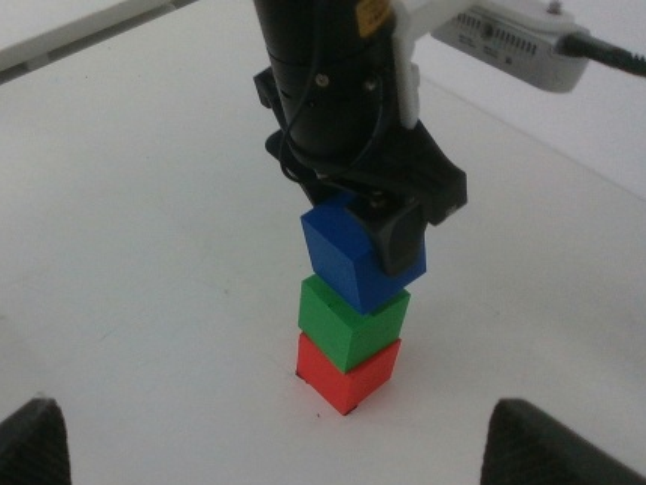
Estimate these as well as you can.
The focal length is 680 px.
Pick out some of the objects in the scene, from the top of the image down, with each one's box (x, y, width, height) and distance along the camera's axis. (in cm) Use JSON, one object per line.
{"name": "green cube", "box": [298, 276, 112, 98], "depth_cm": 41.3}
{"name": "red cube", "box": [297, 333, 104, 83], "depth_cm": 46.1}

